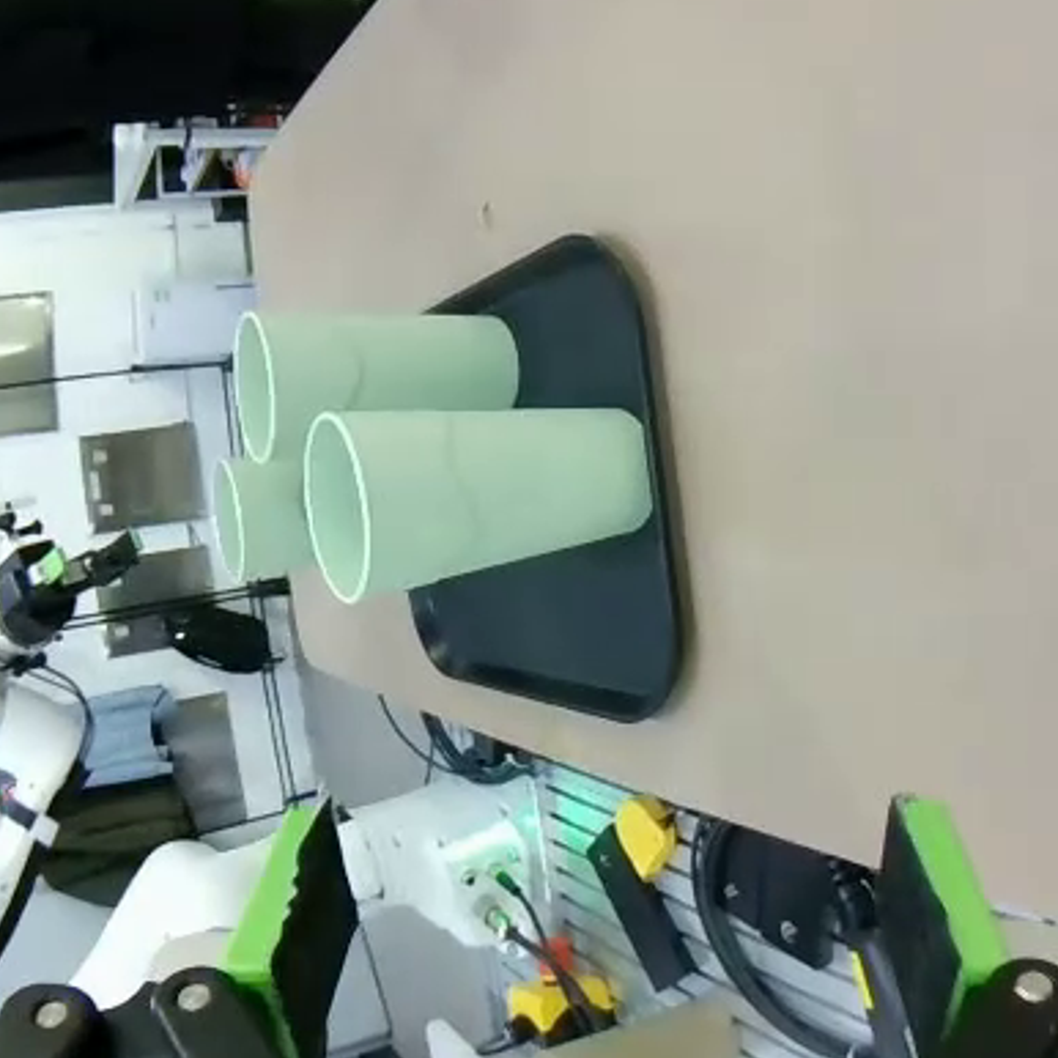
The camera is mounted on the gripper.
Can the hand, opened 0.2 m, get around the mint-green cup near column 420, row 497? yes
what depth is the mint-green cup near column 420, row 497 at
Give it in meters. 0.416 m
How far does the mint-green cup near column 420, row 497 extend at its longest, in meters? 0.166 m
